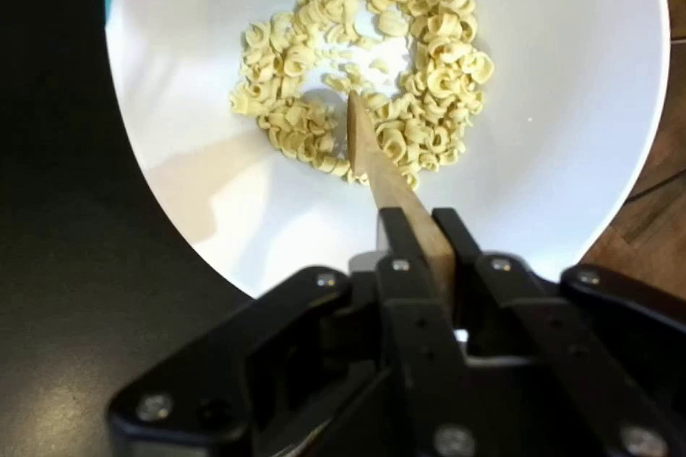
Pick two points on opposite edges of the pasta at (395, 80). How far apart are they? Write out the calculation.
True size ≈ 16.8 cm
Opposite edges: (252, 22), (477, 114)
Apparent size = √((477 - 252)² + (114 - 22)²) = 243 px
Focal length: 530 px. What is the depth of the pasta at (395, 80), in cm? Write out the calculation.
Depth = focal length × true size / apparent size = 530 × 16.8 / 243 = 36.6 cm
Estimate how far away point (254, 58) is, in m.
0.367
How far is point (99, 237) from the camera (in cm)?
44.2
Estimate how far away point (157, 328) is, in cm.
46.9
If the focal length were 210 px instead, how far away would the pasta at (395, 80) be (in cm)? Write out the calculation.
Depth = focal length × true size / apparent size = 210 × 16.8 / 243 = 14.5 cm
